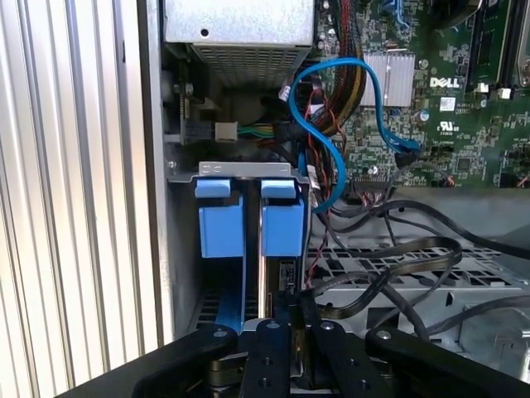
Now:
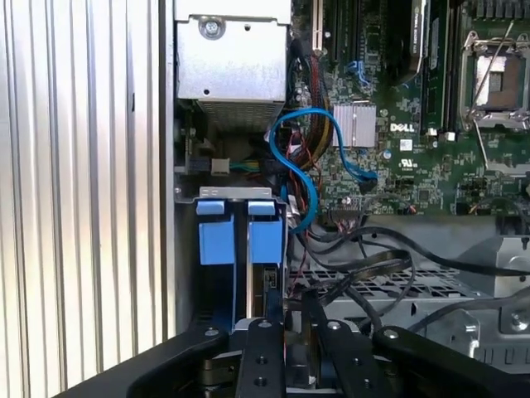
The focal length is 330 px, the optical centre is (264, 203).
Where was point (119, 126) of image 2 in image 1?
[109, 81]
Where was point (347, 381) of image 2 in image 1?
on the gripper
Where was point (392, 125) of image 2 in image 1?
[433, 80]
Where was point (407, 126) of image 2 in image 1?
[450, 81]
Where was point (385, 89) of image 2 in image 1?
[427, 34]
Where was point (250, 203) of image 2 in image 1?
[264, 183]
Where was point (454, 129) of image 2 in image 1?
[509, 85]
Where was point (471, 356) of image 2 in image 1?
[527, 366]
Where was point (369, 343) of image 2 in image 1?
on the gripper
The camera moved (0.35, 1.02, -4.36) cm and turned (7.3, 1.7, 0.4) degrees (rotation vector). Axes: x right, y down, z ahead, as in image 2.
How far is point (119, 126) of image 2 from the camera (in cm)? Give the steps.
In image 1: (109, 81)
Lens distortion: small
Without the rotation = (109, 81) rotated by (-7.3, -1.7, -0.4) degrees = (102, 127)
Disparity in x = 102 - 119 = -17 px
Pixels from centre = 102 - 264 = -162 px
Depth = (focal length × move right - pixels from centre × move ahead) / disparity = (330 × 0.35 - (-162) × (-4.36)) / (-17) = (115.5 - 706.32) / (-17) = -590.82 / (-17) = 34.8 cm
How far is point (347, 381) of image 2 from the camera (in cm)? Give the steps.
In image 1: it moves with the camera, so can't triangulate
Estimated depth ≈ 7.7 cm
